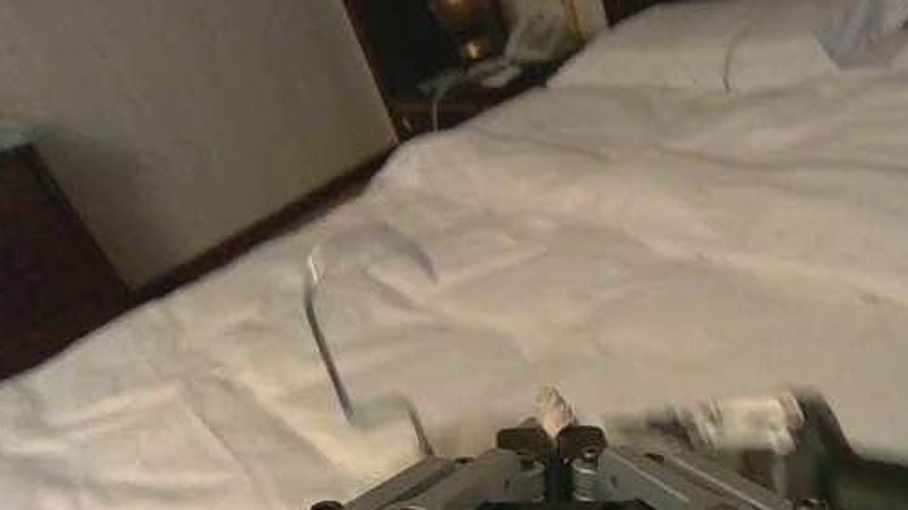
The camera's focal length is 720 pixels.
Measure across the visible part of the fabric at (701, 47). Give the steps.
Actual size ≈ 82.0 cm
Opposite edges: (565, 64), (905, 23)
Apparent size = √((905 - 565)² + (64 - 23)²) = 342 px
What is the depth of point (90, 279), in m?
2.692
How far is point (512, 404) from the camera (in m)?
0.846
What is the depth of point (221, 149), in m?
3.406
